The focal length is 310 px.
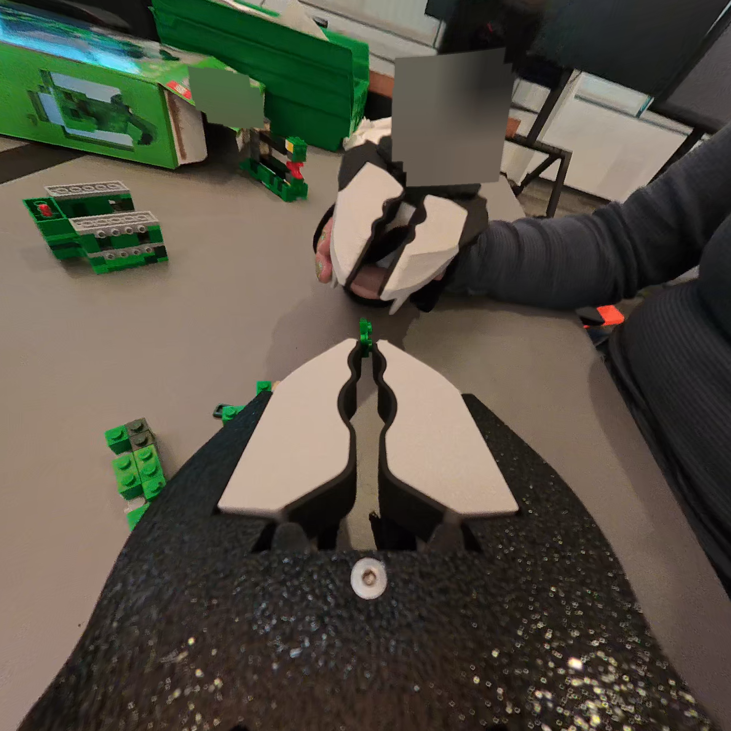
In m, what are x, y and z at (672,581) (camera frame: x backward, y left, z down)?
(-0.171, -0.171, 0.120)

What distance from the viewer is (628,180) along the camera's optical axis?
11.138ft

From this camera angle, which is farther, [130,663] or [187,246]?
[187,246]

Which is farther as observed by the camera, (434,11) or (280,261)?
(434,11)

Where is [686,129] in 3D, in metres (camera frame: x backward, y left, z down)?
(-3.085, -3.226, -2.372)

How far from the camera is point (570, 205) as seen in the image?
3.335 meters

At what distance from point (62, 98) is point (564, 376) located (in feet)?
1.748

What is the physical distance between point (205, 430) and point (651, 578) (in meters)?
0.258

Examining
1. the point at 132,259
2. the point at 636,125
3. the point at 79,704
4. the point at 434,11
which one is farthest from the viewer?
the point at 636,125

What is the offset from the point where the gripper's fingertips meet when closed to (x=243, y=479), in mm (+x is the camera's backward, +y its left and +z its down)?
(75, 28, 35)

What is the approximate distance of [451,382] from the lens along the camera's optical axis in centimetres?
23.3

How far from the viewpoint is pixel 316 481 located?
0.226 feet

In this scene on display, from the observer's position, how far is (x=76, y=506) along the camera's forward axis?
0.433ft

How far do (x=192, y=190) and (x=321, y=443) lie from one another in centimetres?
37.1

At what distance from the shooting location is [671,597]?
0.541ft

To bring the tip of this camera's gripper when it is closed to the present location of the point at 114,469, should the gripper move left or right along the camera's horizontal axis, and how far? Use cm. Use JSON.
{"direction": "left", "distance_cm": 10.7}

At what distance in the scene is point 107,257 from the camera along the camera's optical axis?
0.714ft

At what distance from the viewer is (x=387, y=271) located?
0.449 ft

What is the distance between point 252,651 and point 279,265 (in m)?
0.277

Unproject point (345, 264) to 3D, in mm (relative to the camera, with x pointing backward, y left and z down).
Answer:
(-136, 9, -45)

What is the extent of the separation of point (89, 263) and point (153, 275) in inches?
1.73

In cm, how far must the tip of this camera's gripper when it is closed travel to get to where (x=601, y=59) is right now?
312.0

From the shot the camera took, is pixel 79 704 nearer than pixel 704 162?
Yes

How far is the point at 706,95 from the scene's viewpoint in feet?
2.313

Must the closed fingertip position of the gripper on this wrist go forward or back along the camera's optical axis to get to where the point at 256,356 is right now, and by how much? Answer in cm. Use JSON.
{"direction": "forward", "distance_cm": 6.3}

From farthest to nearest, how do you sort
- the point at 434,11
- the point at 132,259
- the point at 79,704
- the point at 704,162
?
the point at 434,11 → the point at 704,162 → the point at 132,259 → the point at 79,704

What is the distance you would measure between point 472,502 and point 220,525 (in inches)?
2.03
